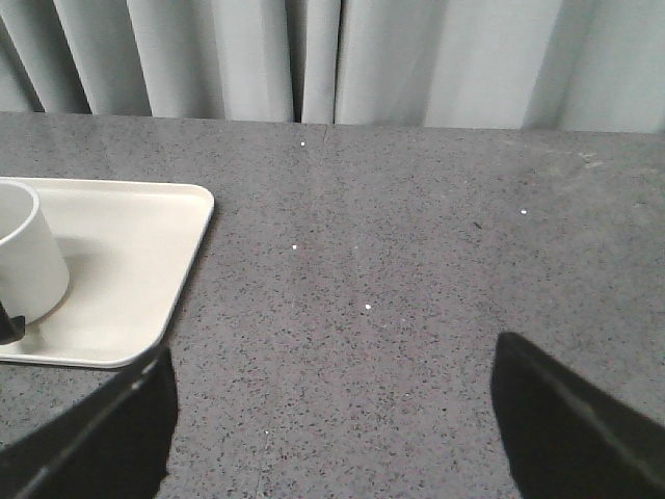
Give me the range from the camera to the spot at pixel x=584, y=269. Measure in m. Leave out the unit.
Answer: 0.454
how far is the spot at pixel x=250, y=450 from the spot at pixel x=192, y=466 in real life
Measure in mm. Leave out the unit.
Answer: 37
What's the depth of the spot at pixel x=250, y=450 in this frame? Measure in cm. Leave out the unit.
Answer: 33.3
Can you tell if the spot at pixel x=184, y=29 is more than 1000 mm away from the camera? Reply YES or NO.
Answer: NO
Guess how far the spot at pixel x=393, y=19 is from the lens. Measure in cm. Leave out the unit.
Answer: 57.3
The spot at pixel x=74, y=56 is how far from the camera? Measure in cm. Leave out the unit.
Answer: 63.2
